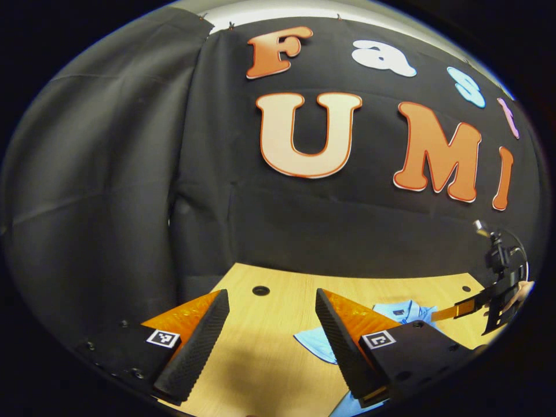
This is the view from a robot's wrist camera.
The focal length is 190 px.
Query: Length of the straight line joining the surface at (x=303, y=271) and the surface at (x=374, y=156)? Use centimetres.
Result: 50.5 centimeters
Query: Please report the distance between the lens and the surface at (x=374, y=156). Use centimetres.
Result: 47.2 centimeters
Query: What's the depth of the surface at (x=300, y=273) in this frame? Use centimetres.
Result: 64.4 centimeters
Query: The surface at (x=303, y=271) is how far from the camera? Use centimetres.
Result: 64.0 centimeters
